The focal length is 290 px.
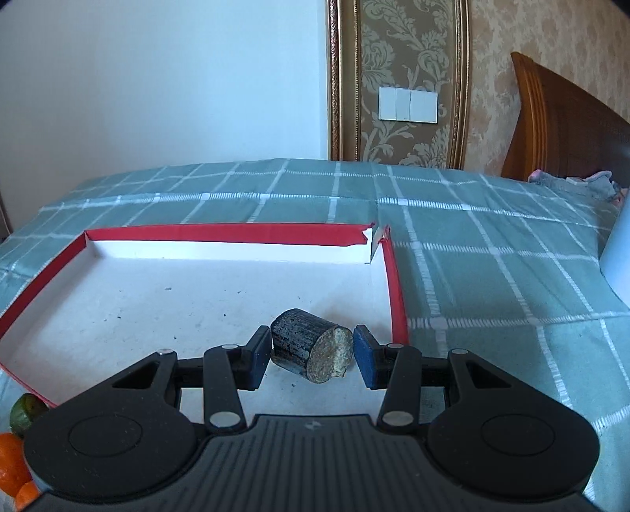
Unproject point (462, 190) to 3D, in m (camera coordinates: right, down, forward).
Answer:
(0.231, -0.111, 0.403)

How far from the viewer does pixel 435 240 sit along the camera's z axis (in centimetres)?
29.0

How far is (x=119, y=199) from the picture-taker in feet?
1.38

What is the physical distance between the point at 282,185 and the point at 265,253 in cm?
19.1

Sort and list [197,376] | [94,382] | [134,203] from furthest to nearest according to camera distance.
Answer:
[134,203], [94,382], [197,376]

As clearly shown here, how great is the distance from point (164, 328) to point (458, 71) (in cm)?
88.5

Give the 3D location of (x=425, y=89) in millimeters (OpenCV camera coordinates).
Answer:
(299, -458, 644)

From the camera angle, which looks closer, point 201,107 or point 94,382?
point 94,382

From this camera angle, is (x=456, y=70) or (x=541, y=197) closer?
(x=541, y=197)

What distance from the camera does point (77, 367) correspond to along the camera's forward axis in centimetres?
15.6

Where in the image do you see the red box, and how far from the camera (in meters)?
(236, 232), 0.250 meters

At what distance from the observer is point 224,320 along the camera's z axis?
0.661 feet

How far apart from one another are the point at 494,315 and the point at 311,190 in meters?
0.28

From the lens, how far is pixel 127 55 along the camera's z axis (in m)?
0.54

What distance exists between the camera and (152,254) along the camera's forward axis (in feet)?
0.87

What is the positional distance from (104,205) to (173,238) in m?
0.28

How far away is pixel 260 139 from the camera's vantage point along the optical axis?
0.75 m

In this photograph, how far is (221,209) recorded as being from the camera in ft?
1.19
